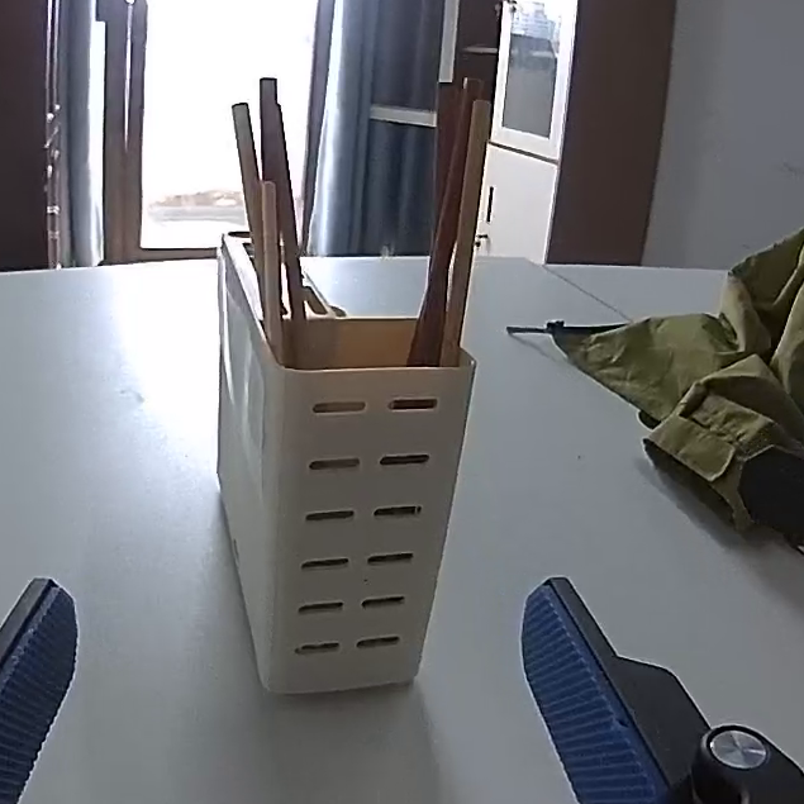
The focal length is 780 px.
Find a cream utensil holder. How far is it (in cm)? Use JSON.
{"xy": [337, 456], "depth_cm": 28.6}
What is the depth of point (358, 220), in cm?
339.1
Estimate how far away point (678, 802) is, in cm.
7.3
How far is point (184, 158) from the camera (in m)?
3.361
